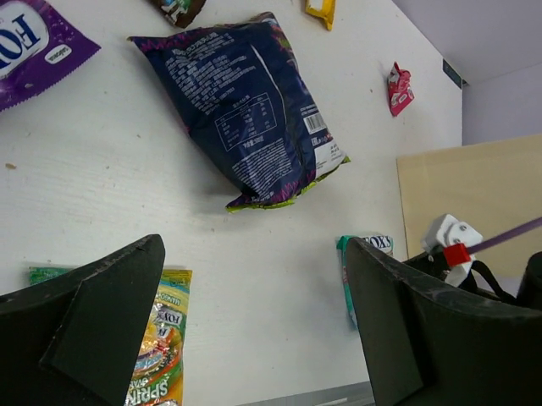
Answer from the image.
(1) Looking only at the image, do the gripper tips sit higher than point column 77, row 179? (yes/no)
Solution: No.
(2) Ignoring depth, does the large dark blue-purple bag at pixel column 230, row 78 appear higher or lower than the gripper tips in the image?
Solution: In the image, the large dark blue-purple bag at pixel column 230, row 78 appears higher than the gripper tips.
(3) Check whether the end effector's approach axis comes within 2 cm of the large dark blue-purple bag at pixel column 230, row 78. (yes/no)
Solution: No
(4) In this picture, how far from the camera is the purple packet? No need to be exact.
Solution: Around 26 cm.
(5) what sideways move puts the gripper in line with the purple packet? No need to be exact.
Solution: 17 cm left, roughly.
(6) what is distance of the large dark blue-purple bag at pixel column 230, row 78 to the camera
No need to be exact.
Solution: I'd estimate 31 cm.
